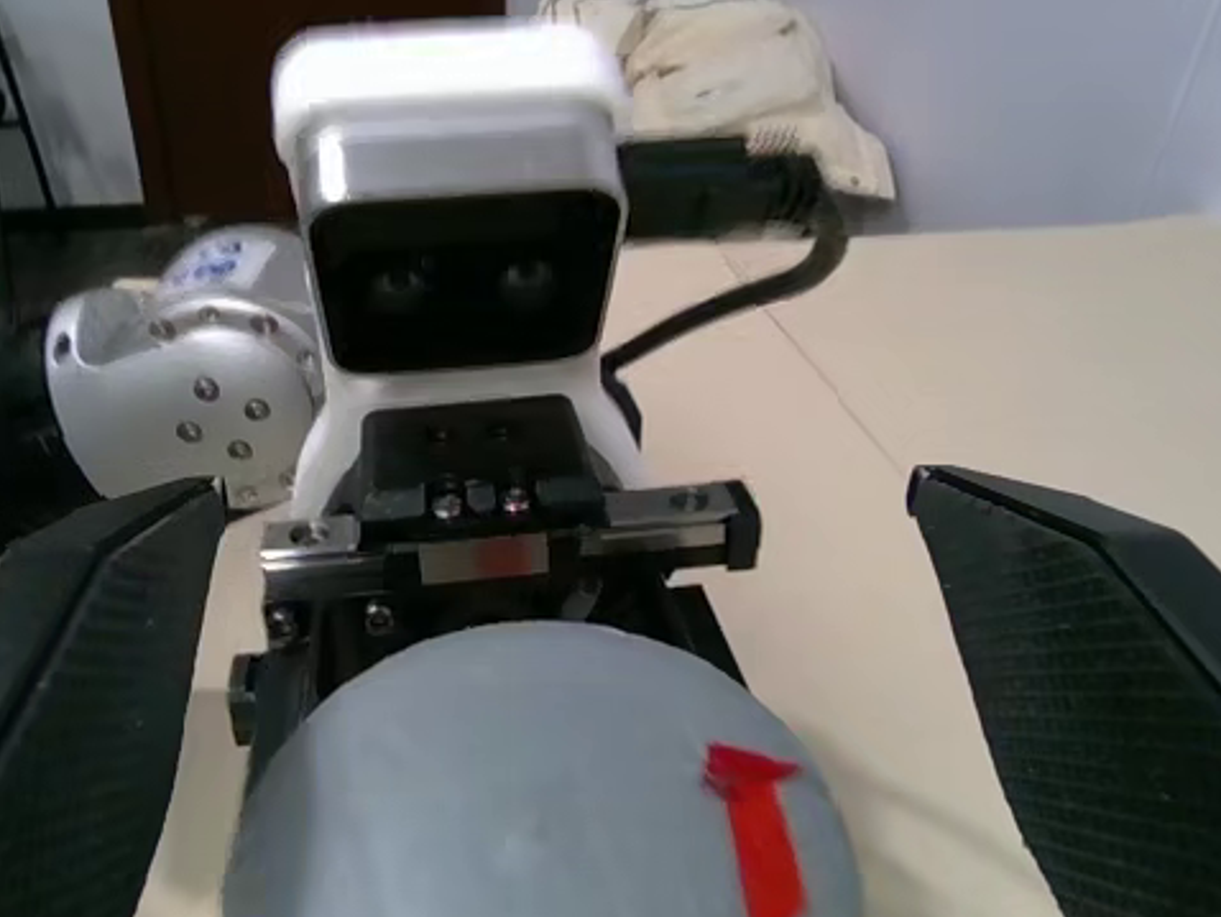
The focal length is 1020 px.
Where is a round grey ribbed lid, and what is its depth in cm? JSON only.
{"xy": [486, 844], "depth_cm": 8.4}
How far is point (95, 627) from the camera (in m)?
0.07
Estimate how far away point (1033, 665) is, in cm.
8.2
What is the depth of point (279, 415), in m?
0.24
